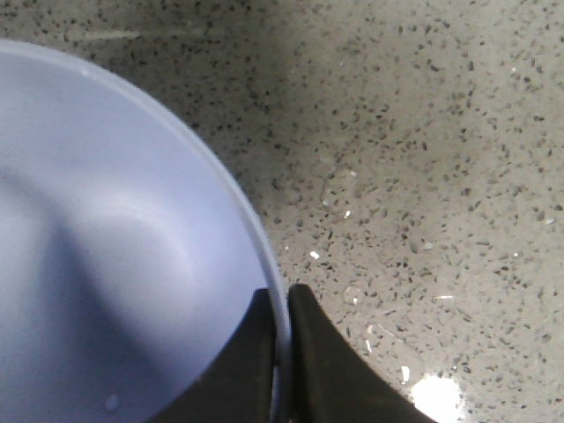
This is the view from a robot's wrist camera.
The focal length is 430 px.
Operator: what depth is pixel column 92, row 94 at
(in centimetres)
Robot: 11.1 centimetres
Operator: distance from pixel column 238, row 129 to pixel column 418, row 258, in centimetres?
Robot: 8.6 centimetres
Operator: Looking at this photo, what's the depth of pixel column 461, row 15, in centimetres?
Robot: 16.2 centimetres
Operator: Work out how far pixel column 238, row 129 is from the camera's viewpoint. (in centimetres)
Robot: 17.0 centimetres
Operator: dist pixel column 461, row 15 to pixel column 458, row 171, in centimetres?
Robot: 5.8 centimetres
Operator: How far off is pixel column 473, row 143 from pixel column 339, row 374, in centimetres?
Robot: 11.9 centimetres
